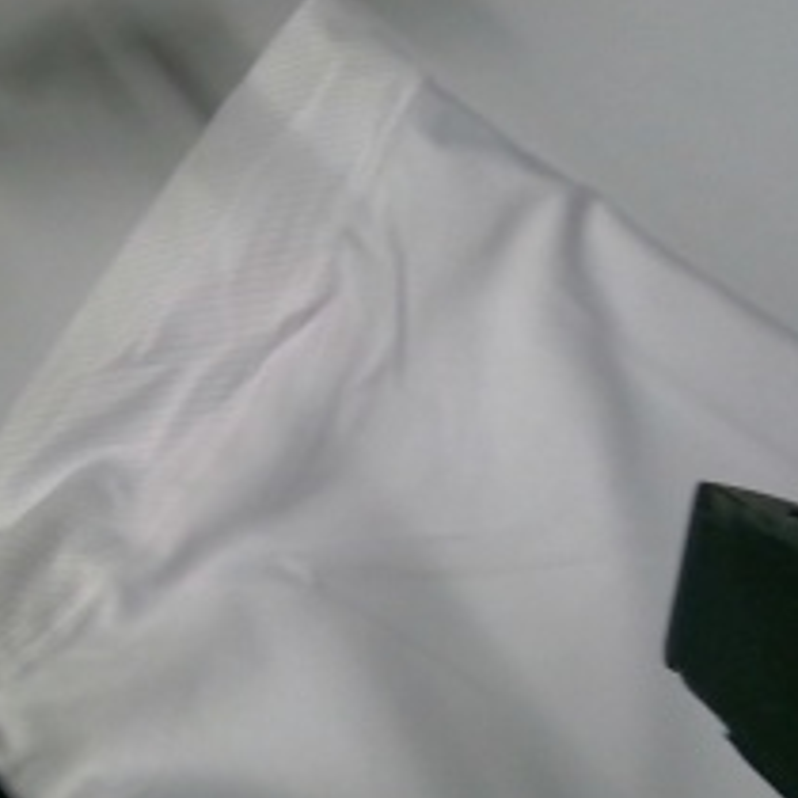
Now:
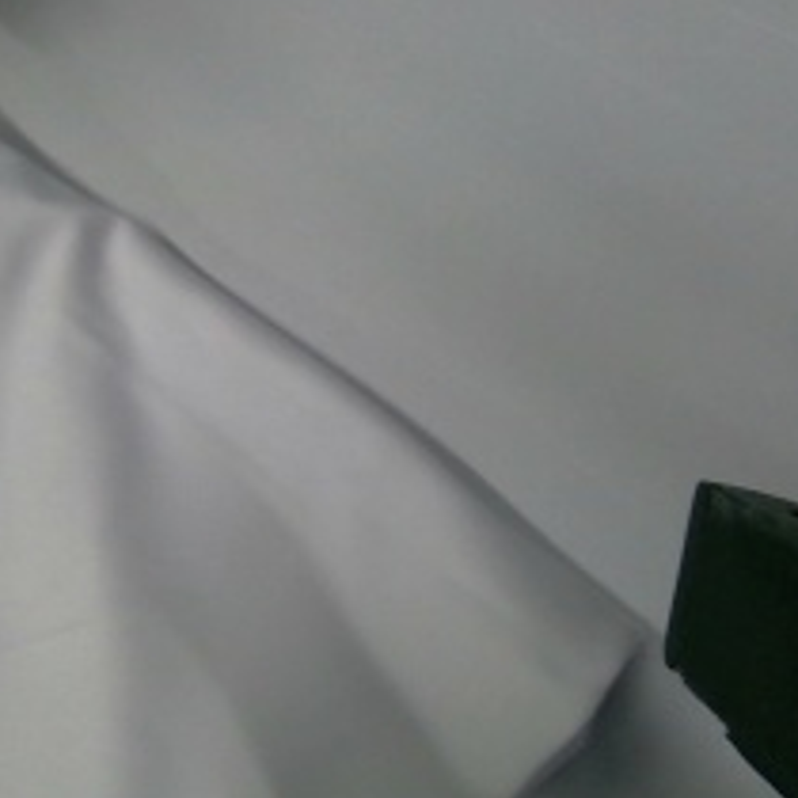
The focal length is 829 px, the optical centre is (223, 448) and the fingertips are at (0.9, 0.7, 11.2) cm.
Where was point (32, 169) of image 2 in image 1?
[511, 142]
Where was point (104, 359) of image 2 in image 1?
[587, 320]
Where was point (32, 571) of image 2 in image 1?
[516, 508]
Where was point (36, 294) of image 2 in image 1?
[521, 256]
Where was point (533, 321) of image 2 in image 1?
out of view
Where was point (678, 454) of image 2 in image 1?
out of view
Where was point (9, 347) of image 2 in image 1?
[492, 301]
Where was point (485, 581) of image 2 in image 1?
out of view
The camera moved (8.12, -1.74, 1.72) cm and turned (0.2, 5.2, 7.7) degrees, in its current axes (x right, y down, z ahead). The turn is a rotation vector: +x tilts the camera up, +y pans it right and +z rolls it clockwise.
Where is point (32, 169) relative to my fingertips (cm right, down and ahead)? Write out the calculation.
Same point in image 1: (511, 142)
Lens distortion: small
Corrected for the turn = (511, 142) rotated by (-0.2, -5.2, -7.7) degrees = (387, 123)
Shift in x = 387 − 32 = 355 px
Pixels from centre = 387 − 223 = 164 px
Depth = (focal length × move right − pixels from centre × move ahead) / shift = (829 × 8.12 − 164 × 1.72) / 355 = (6731.48 − 282.08) / 355 = 6449.4 / 355 = 18.2 cm
Right of the camera = (x − centre x) × depth / focal length = (32 − 223) × 18.2 / 829 = -4.2 cm
Down from the camera = (y − centre y) × depth / focal length = (169 − 448) × 18.2 / 829 = -6.1 cm
From the fingertips = (right, down, depth) − fingertips = (-4.2, -6.1, 18.2) − (0.9, 0.7, 11.2) = (-5.1, -6.8, 7.0) cm
Between the fingers? no
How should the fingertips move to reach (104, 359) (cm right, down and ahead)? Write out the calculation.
Same point in image 1: (587, 320)
Lens distortion: small
Corrected for the turn = (587, 320) rotated by (-0.2, -5.2, -7.7) degrees = (481, 286)
Shift in x = 481 − 104 = 377 px
Pixels from centre = 481 − 223 = 258 px
Depth = (focal length × move right − pixels from centre × move ahead) / shift = (829 × 8.12 − 258 × 1.72) / 377 = (6731.48 − 443.76) / 377 = 6287.72 / 377 = 16.7 cm
Right of the camera = (x − centre x) × depth / focal length = (104 − 223) × 16.7 / 829 = -2.4 cm
Down from the camera = (y − centre y) × depth / focal length = (359 − 448) × 16.7 / 829 = -1.8 cm
From the fingertips = (right, down, depth) − fingertips = (-2.4, -1.8, 16.7) − (0.9, 0.7, 11.2) = (-3.3, -2.5, 5.5) cm
Between the fingers? no
